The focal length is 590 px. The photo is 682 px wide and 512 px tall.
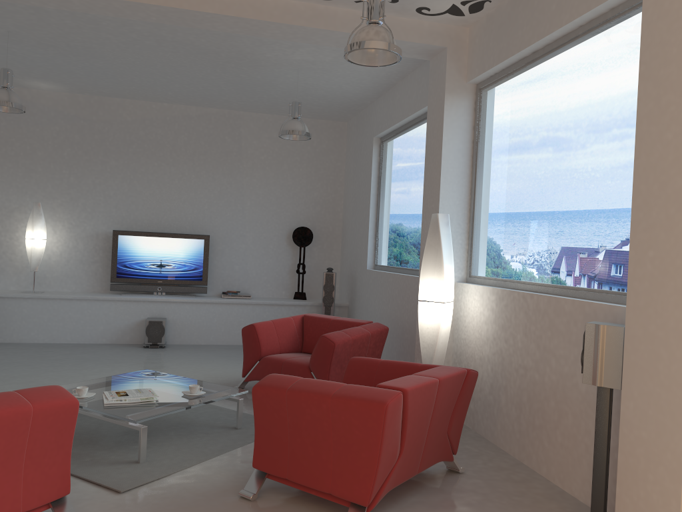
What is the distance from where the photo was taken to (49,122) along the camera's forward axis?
8.43m

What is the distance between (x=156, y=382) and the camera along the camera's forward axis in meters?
4.79

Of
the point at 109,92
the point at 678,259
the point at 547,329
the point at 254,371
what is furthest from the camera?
the point at 109,92

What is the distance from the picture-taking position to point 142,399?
4158mm

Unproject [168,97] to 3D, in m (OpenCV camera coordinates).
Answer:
(-2.48, -2.27, 8.46)

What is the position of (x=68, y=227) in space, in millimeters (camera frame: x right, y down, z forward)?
(-3933, -418, 8517)

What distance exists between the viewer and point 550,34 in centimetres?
409

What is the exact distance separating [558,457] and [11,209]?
25.6ft

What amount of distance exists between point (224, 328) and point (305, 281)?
5.12 ft

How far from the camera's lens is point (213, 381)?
621 centimetres

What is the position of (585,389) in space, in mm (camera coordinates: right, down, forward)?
(1472, 805, 3561)

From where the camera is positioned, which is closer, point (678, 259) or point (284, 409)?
point (678, 259)

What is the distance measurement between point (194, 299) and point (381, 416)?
5.92 m

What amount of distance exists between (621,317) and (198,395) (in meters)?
2.94

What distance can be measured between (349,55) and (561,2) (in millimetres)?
1474

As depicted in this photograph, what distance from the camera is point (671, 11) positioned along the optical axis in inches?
110

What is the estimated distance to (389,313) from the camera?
7088 mm

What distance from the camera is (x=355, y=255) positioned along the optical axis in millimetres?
8669

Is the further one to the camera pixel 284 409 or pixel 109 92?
pixel 109 92

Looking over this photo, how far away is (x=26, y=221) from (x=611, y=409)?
26.2 ft

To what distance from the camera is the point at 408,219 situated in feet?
22.8

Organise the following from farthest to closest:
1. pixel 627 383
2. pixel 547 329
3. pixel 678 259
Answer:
1. pixel 547 329
2. pixel 627 383
3. pixel 678 259

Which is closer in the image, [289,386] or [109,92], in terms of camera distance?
[289,386]
